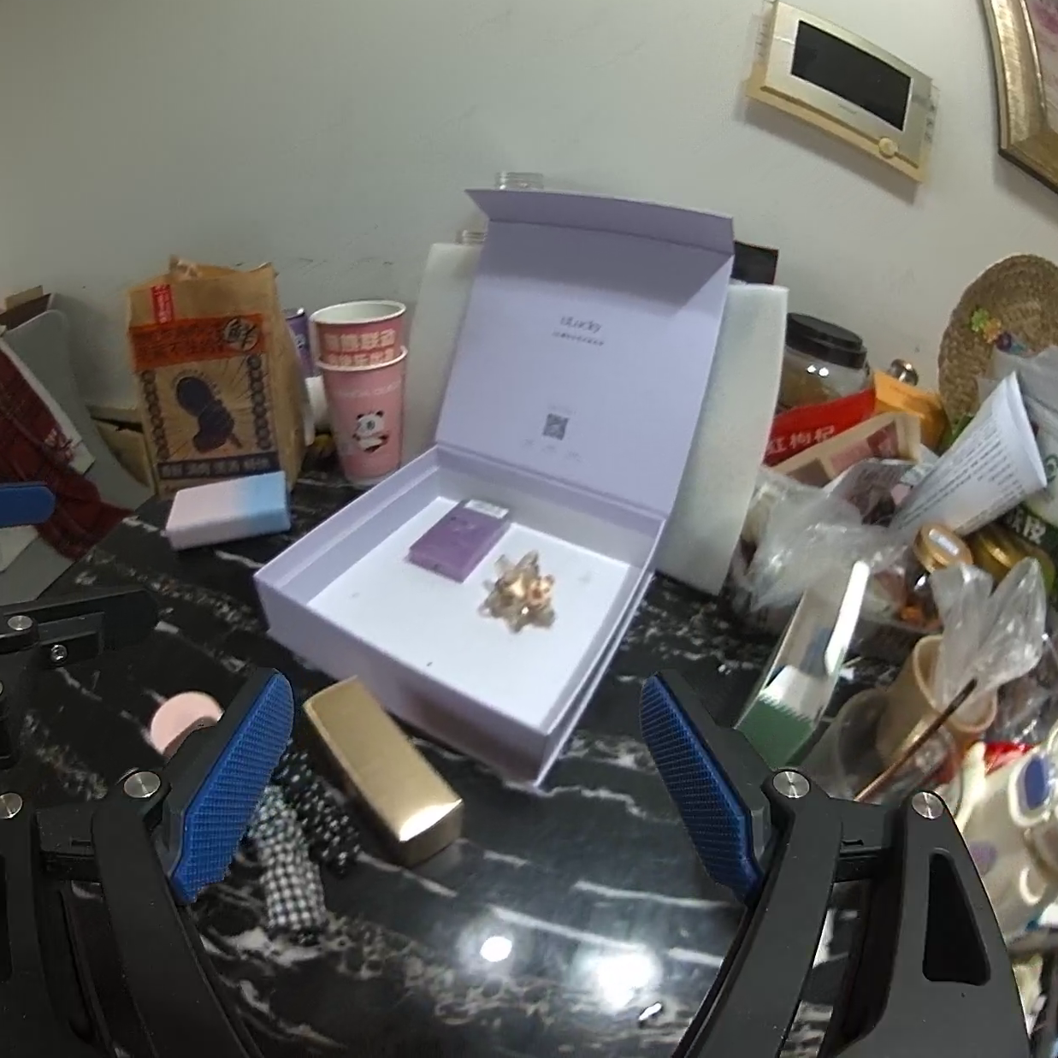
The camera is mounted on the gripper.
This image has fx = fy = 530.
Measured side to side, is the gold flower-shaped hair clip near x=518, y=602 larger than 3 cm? yes
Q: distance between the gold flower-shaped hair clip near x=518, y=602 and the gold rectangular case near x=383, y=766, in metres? I'd say 0.171 m.
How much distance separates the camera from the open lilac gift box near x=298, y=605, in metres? Looks like 0.326 m.
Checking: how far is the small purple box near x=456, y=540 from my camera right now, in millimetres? Looks like 443 mm.
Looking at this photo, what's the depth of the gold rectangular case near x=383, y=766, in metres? Estimated at 0.247 m.
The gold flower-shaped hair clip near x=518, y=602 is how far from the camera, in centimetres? Looks like 38.2 cm.
